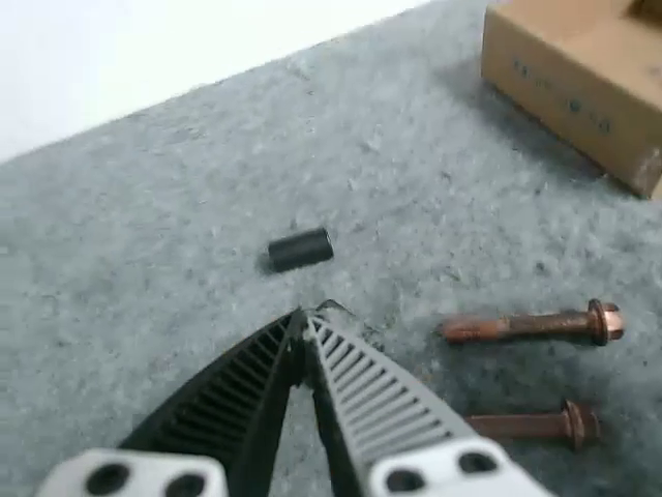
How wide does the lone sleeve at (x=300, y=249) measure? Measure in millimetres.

18 millimetres

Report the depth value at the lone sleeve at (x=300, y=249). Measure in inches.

10 inches

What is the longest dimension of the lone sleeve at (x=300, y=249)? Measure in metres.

0.03 metres

